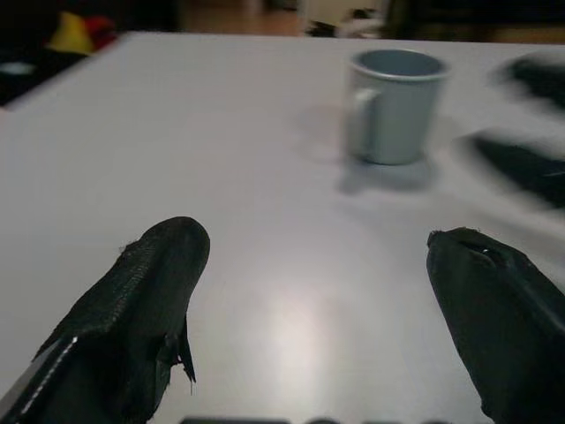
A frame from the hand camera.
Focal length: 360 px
Query: Depth check: which is nearer the camera, the spot at (503, 271) or the spot at (433, 212)? Answer in JSON.
Result: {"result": "spot at (503, 271)"}
Query: Need the closer of the spot at (378, 241) and the spot at (274, 151) to the camera. Answer in JSON.
Result: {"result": "spot at (378, 241)"}
Query: closest to cam between the spot at (131, 299) and the spot at (460, 293)? Answer in JSON.
Result: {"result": "spot at (131, 299)"}
Query: How far is the spot at (405, 172) from where the picture was taken (cm)? Answer in JSON.
Result: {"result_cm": 30.4}
